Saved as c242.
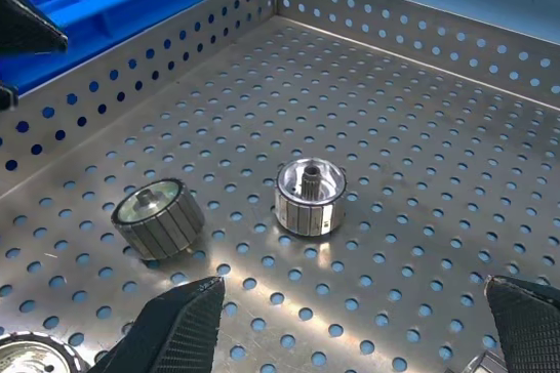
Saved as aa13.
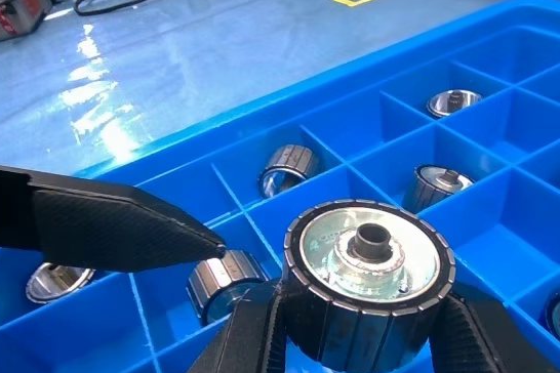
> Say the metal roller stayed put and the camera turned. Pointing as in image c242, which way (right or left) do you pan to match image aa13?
left
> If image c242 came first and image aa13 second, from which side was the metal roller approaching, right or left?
left
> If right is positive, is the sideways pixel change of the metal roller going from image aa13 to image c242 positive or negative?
negative
